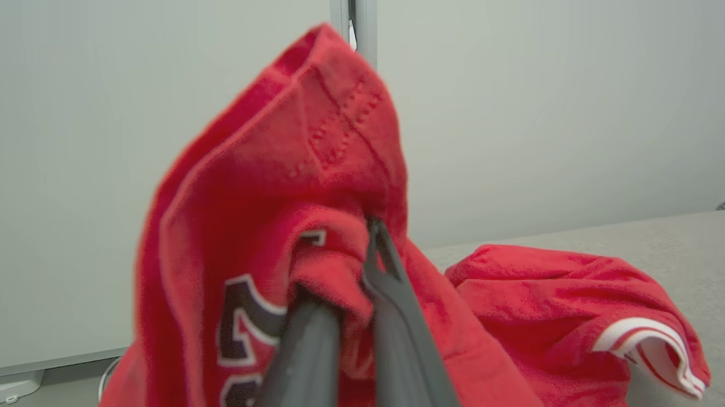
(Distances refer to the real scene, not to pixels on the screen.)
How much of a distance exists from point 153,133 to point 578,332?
0.639 meters

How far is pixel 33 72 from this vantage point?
516mm

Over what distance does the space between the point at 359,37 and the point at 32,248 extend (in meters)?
0.678

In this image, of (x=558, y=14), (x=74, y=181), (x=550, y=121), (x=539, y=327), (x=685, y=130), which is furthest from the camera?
(x=685, y=130)

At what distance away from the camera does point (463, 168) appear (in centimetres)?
74.8

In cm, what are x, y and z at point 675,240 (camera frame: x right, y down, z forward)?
(40.2, 4.8, 44.8)

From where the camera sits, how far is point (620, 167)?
0.843 m

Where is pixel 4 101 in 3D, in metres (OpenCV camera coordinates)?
(-0.548, -0.157, 0.518)

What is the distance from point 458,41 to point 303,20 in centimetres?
27.7

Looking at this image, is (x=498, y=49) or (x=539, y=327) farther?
(x=498, y=49)

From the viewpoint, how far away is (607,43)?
0.714 m

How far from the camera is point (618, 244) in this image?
0.452 metres

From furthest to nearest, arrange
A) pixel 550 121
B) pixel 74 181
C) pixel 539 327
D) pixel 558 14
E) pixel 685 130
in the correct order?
1. pixel 685 130
2. pixel 550 121
3. pixel 558 14
4. pixel 74 181
5. pixel 539 327

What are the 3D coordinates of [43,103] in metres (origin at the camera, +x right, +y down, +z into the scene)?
(-0.494, -0.155, 0.533)

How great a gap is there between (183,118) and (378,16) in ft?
1.212

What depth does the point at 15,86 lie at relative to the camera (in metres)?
0.516

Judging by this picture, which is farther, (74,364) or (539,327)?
(74,364)

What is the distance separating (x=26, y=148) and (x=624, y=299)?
0.787m

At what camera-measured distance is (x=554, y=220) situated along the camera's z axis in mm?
858

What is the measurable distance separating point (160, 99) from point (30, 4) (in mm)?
209

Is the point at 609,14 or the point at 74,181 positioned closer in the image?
the point at 74,181

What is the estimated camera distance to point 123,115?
0.568 m

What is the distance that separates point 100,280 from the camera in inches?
25.63
